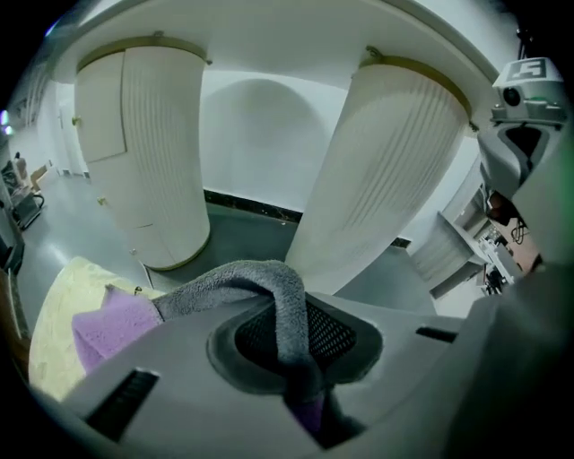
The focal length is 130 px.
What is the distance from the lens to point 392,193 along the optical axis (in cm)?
21.6

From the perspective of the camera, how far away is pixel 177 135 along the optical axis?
0.252 meters

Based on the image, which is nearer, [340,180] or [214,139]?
[340,180]

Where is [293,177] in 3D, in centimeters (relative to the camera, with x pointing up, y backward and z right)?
(26.1, -68.5, 2.2)

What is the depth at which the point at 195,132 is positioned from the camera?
0.322 m

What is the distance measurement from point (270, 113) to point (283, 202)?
1.526 ft

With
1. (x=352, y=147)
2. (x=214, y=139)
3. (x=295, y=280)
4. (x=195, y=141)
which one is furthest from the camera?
(x=214, y=139)

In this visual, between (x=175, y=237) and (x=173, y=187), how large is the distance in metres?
0.181

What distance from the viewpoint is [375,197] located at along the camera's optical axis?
0.235 metres

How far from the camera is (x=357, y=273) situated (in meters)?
0.413

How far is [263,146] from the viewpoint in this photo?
592 millimetres

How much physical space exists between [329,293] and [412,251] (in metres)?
0.986

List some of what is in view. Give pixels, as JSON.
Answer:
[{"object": "cloth", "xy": [280, 305]}, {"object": "seat", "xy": [52, 314]}]

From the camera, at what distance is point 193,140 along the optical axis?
32.3 cm

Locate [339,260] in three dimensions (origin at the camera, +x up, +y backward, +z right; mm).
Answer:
(-96, -364, 142)

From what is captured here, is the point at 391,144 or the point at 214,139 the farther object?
the point at 214,139

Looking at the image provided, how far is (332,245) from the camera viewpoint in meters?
0.345

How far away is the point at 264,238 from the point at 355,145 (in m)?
0.604
